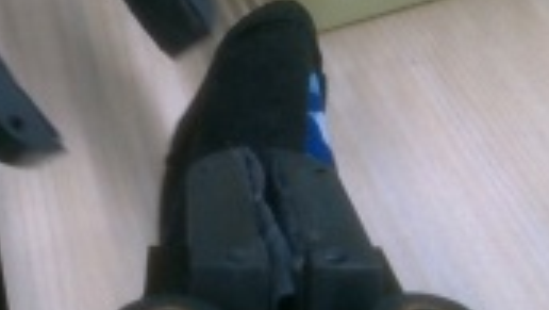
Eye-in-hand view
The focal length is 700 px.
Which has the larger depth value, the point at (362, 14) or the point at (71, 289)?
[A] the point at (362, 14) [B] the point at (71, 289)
A
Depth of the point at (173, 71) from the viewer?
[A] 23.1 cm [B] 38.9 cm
A
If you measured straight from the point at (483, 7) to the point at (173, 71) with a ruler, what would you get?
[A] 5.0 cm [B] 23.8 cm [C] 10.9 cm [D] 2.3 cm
C
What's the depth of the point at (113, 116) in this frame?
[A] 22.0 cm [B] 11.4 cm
A
